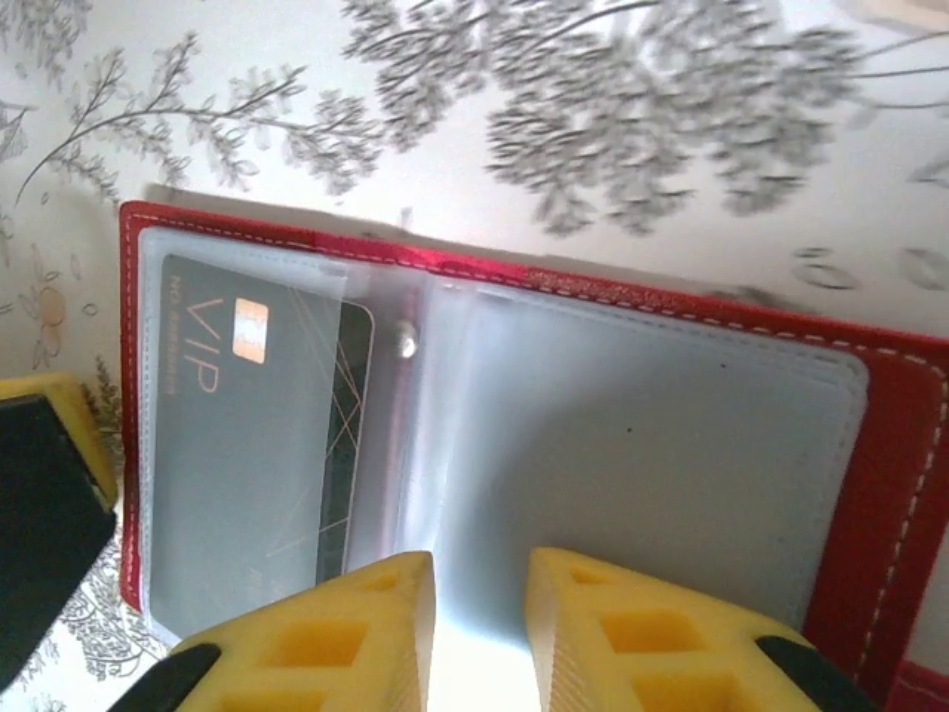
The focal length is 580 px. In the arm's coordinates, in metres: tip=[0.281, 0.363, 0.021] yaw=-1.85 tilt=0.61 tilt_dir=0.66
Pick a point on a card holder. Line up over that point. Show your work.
Card holder: pixel (908, 430)
Spot straight below the gripper: (502, 561)
Error right in the picture ≈ 0.056 m
Error up in the picture ≈ 0.027 m
Picture right, in the arm's axes = (cos(yaw), sin(yaw)) = (cos(-1.85), sin(-1.85)) = (-0.276, -0.961)
Picture up, in the arm's axes = (-sin(yaw), cos(yaw)) = (0.961, -0.276)
Move = error right × picture right + error up × picture up = 0.056 × (-0.276, -0.961) + 0.027 × (0.961, -0.276) = (0.010, -0.061) m
Target = tip + move = (0.281, 0.363) + (0.010, -0.061) = (0.291, 0.302) m
Distance to move = √(0.010² + (-0.061)²) = 0.062 m
Lined up to begin with (within 0.02 m)? 0.062 ≥ 0.02, so no
